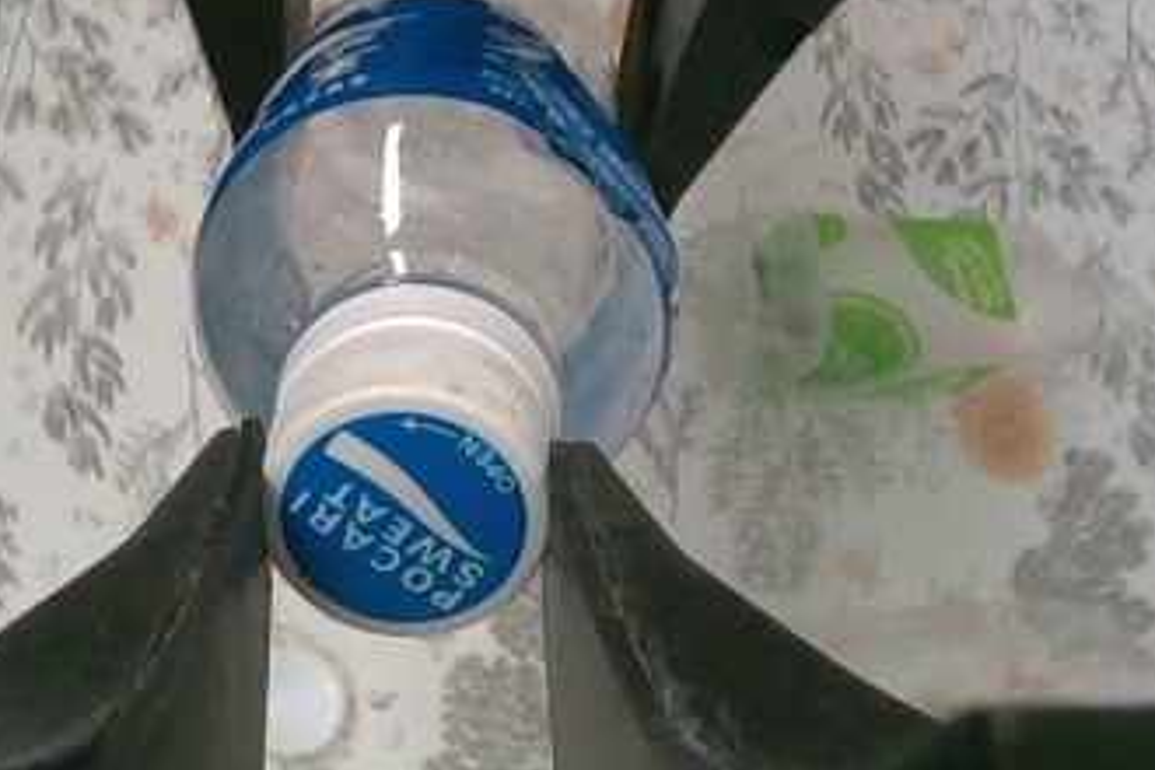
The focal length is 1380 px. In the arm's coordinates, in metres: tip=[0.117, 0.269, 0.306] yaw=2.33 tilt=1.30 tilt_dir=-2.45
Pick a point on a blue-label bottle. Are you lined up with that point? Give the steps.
Blue-label bottle: pixel (428, 211)
Going straight down, the gripper lands at: (417, 469)
Gap right in the picture ~ 0.001 m
Gap up in the picture ~ 0.030 m
Picture right, in the arm's axes = (cos(yaw), sin(yaw)) = (cos(2.33), sin(2.33)) = (-0.688, 0.725)
Picture up, in the arm's axes = (-sin(yaw), cos(yaw)) = (-0.725, -0.688)
Move = gap right * picture right + gap up * picture up = 0.001 * (-0.688, 0.725) + 0.030 * (-0.725, -0.688) = (-0.022, -0.020) m
Target = tip + move = (0.117, 0.269) + (-0.022, -0.020) = (0.095, 0.249) m
Length of the move = sqrt((-0.022)**2 + (-0.020)**2) = 0.030 m
Lined up (within 0.02 m)? 0.030 >= 0.02, so no
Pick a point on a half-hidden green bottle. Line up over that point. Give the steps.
Half-hidden green bottle: pixel (901, 299)
Going straight down, the gripper lands at: (417, 469)
Gap right in the picture ~ 0.223 m
Gap up in the picture ~ 0.144 m
Picture right, in the arm's axes = (cos(yaw), sin(yaw)) = (cos(2.33), sin(2.33)) = (-0.688, 0.725)
Picture up, in the arm's axes = (-sin(yaw), cos(yaw)) = (-0.725, -0.688)
Move = gap right * picture right + gap up * picture up = 0.223 * (-0.688, 0.725) + 0.144 * (-0.725, -0.688) = (-0.258, 0.063) m
Target = tip + move = (0.117, 0.269) + (-0.258, 0.063) = (-0.141, 0.332) m
Length of the move = sqrt((-0.258)**2 + 0.063**2) = 0.266 m
Lined up before moving (within 0.02 m)? 0.266 >= 0.02, so no
